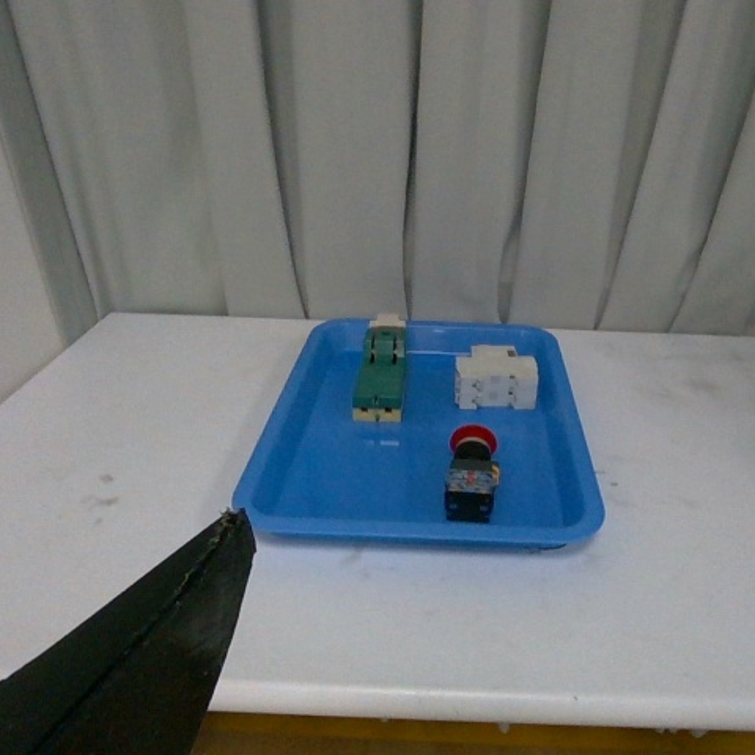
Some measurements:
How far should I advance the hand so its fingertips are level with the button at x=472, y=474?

29.1 cm.

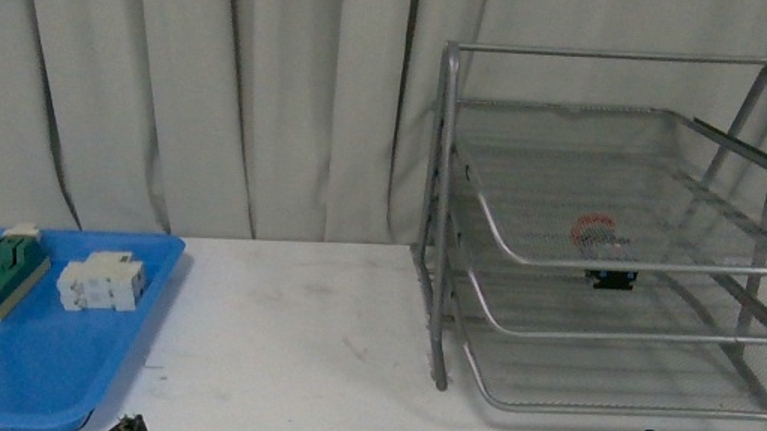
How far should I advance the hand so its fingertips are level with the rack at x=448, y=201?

41.8 cm.

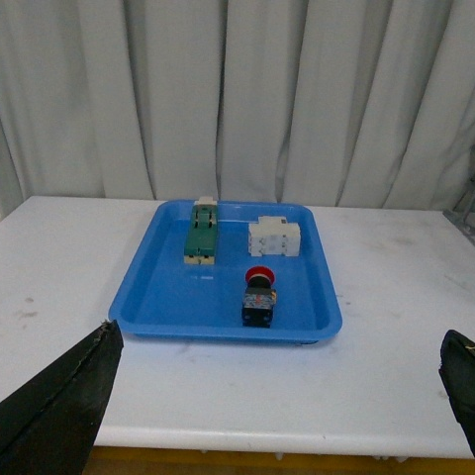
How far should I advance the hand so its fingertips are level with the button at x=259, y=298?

29.1 cm.

